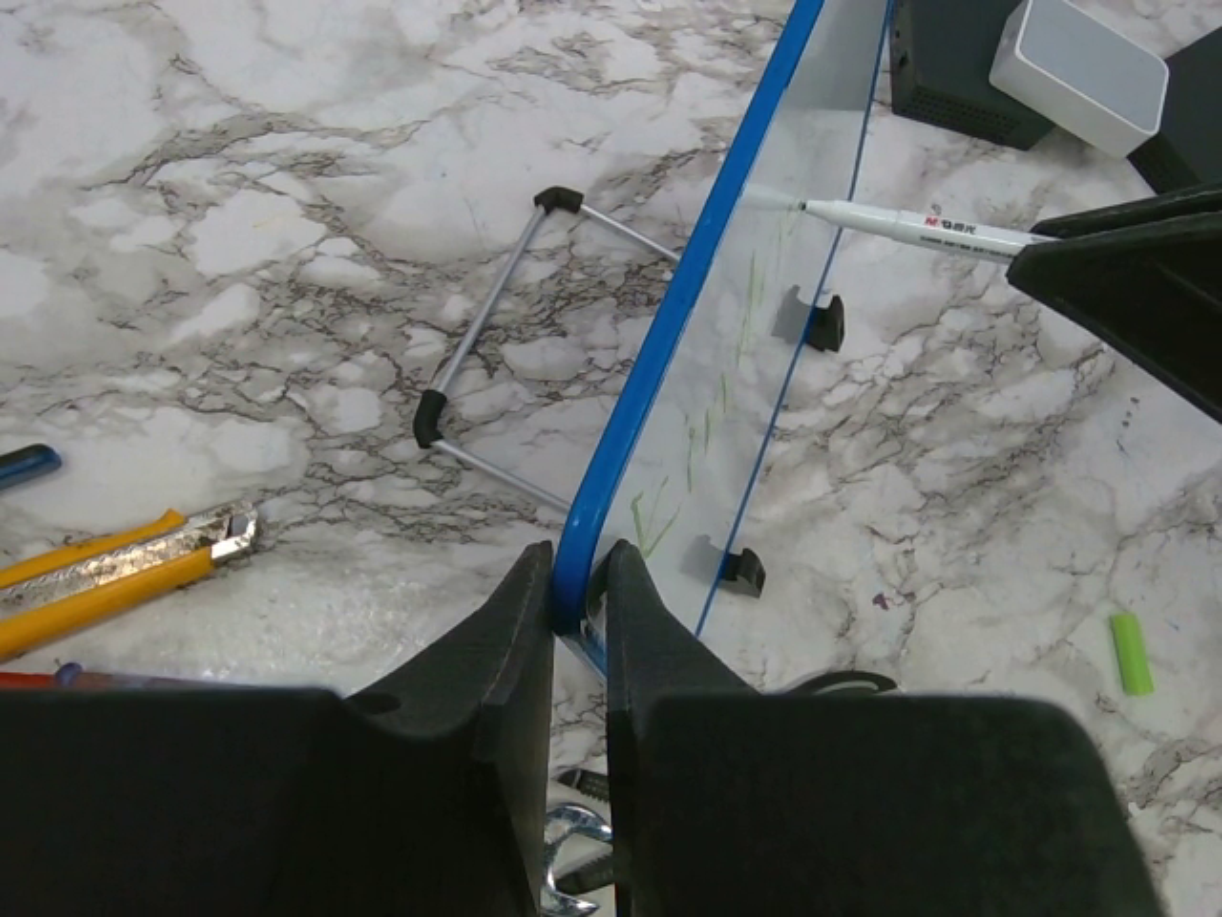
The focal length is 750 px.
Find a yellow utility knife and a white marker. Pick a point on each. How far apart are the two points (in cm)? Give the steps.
Yellow utility knife: pixel (65, 591), depth ≈ 27.6 cm
White marker: pixel (927, 230), depth ≈ 23.1 cm
Offset across the image ≈ 32.5 cm
Depth offset = 27.6 - 23.1 = 4.5 cm
Distance = √(offset across the image² + depth offset²) = √(32.5² + 4.5²) = 32.8 cm
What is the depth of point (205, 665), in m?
0.289
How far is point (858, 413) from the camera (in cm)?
39.6
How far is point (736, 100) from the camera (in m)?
0.433
